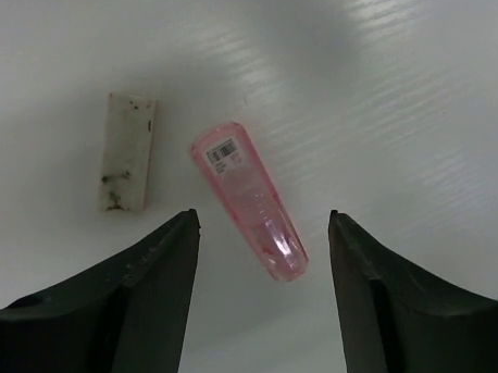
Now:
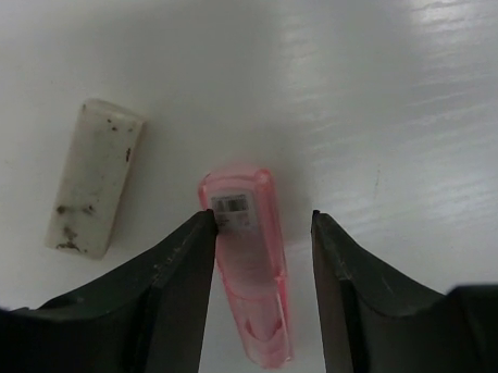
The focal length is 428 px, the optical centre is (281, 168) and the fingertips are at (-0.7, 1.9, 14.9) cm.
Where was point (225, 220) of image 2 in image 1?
[223, 166]
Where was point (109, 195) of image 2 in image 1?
[140, 160]
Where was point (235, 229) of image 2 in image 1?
[232, 168]
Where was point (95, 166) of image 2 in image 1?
[126, 139]
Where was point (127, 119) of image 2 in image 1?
[144, 98]
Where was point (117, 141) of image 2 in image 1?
[140, 117]
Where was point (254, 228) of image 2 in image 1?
[246, 162]
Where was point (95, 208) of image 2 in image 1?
[130, 173]
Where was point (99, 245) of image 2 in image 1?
[138, 202]
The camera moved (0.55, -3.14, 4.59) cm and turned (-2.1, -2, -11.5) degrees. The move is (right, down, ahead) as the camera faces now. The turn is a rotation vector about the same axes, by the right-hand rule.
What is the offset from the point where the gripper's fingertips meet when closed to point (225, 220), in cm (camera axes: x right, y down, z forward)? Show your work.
In image 1: (223, 166)
Lens distortion: small
Corrected for the turn = (223, 166) rotated by (2.1, 2, 11.5) degrees = (241, 140)
Parallax in y = 140 − 220 = -80 px
Pixels from centre = 140 − 168 = -28 px
Depth = (focal length × move down − pixels from centre × move ahead) / parallax = (428 × (-3.14) − (-28) × 4.59) / (-80) = (-1343.92 − (-128.52)) / (-80) = -1215.4 / (-80) = 15.2 cm
Right of the camera = (x − centre x) × depth / focal length = (225 − 281) × 15.2 / 428 = -2.0 cm
Down from the camera = (y − centre y) × depth / focal length = (220 − 168) × 15.2 / 428 = 1.8 cm
Offset = (right, down, depth) − fingertips = (-2.0, 1.8, 15.2) − (-0.7, 1.9, 14.9) = (-1.3, -0.1, 0.3) cm
Between the fingers? yes
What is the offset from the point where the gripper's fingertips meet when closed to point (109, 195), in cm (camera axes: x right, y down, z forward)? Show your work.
In image 1: (140, 160)
Lens distortion: small
Corrected for the turn = (140, 160) rotated by (2.1, 2, 11.5) degrees = (162, 118)
Parallax in y = 118 − 195 = -77 px
Pixels from centre = 118 − 168 = -50 px
Depth = (focal length × move down − pixels from centre × move ahead) / parallax = (428 × (-3.14) − (-50) × 4.59) / (-77) = (-1343.92 − (-229.5)) / (-77) = -1114.42 / (-77) = 14.5 cm
Right of the camera = (x − centre x) × depth / focal length = (109 − 281) × 14.5 / 428 = -5.8 cm
Down from the camera = (y − centre y) × depth / focal length = (195 − 168) × 14.5 / 428 = 0.9 cm
Offset = (right, down, depth) − fingertips = (-5.8, 0.9, 14.5) − (-0.7, 1.9, 14.9) = (-5.1, -1.0, -0.4) cm
Between the fingers? no
